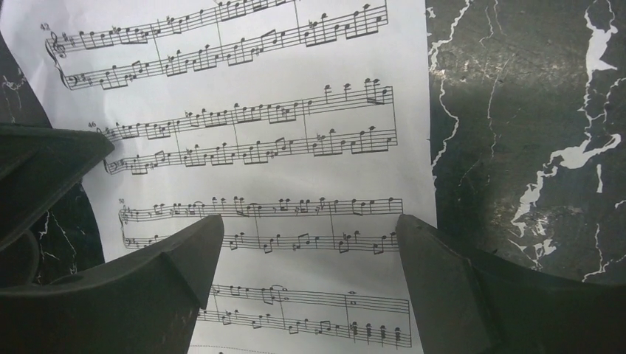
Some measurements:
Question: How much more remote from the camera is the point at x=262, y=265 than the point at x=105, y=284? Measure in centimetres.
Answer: roughly 11.7 centimeters

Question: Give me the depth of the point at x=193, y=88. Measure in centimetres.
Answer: roughly 17.7 centimeters

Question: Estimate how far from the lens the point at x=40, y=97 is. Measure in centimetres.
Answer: roughly 21.8 centimeters

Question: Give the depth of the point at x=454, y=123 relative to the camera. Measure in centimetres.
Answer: roughly 13.7 centimeters

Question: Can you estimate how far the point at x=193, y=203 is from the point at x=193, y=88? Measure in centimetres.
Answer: roughly 6.7 centimeters

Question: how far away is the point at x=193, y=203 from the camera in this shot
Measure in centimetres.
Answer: roughly 19.3 centimeters

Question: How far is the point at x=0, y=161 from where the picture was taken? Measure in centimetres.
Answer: roughly 14.9 centimeters

